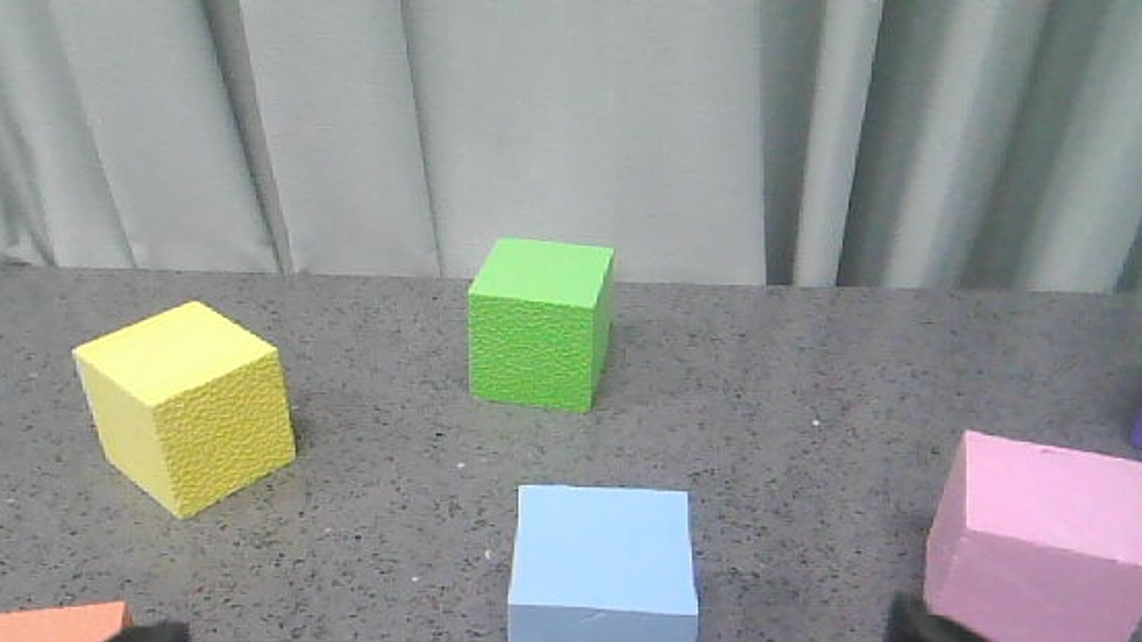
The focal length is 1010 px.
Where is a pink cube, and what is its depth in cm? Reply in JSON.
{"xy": [1048, 562], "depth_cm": 34.0}
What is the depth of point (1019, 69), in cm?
55.8
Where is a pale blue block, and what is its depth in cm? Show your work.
Position in the image: (601, 593)
Opposite edges: (508, 605), (696, 614)
Size in pixels = sqrt((696 - 508)^2 + (614 - 605)^2) = 188 px
True size ≈ 5.8 cm
Depth = focal length * true size / size in pixels = 1010 * 5.8 / 188 = 31.2 cm
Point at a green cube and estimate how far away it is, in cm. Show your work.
Position in the image: (542, 294)
Opposite edges: (531, 403), (545, 242)
Size in pixels = sqrt((545 - 531)^2 + (403 - 242)^2) = 162 px
True size ≈ 8.1 cm
Depth = focal length * true size / size in pixels = 1010 * 8.1 / 162 = 50.5 cm
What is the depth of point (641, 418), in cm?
49.6
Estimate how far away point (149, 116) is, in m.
0.554
